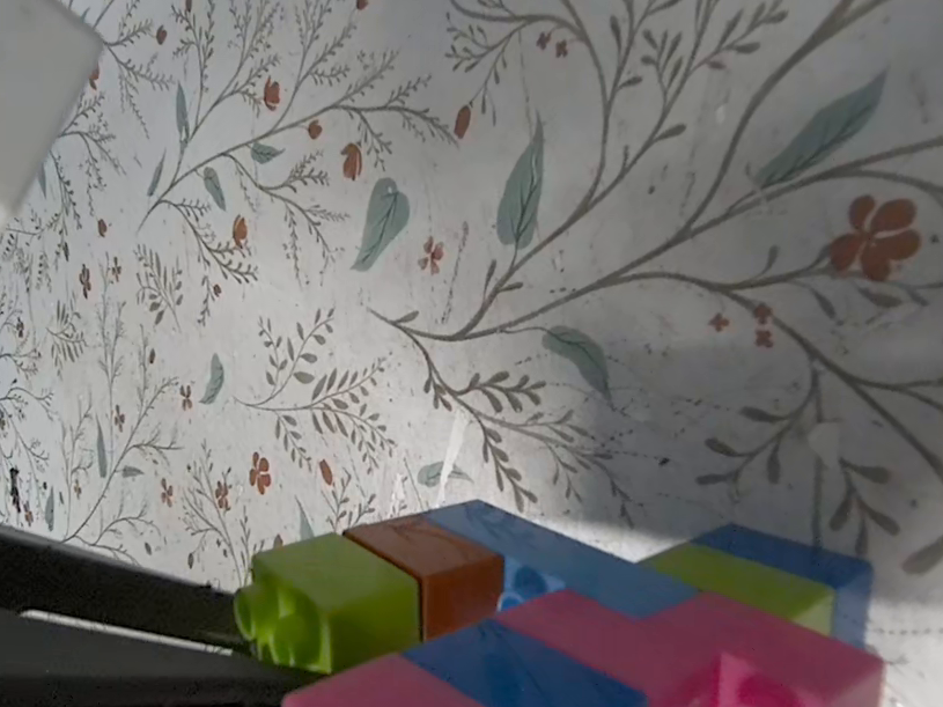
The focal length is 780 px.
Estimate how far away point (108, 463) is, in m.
0.44
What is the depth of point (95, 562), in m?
0.14
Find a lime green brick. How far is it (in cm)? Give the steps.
Location: (329, 606)
Opposite edges: (238, 627), (414, 580)
Span in pixels = √((414 − 238)² + (627 − 580)²) = 182 px
Real span ≈ 3.4 cm
Depth = focal length × real span / span in pixels = 780 × 3.4 / 182 = 14.6 cm
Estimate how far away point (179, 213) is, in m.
0.35
